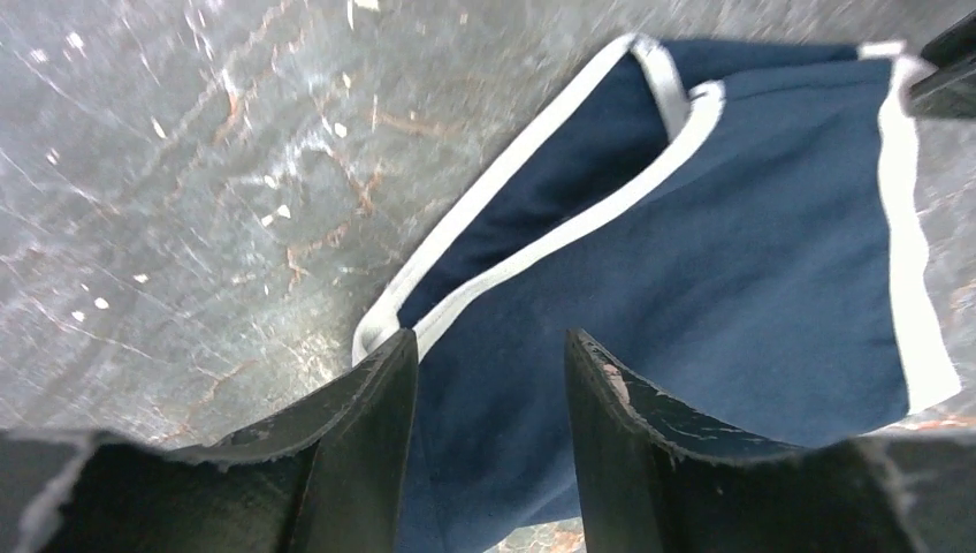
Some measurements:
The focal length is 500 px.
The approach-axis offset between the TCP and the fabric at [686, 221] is 0.04 m.
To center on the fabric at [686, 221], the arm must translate right.
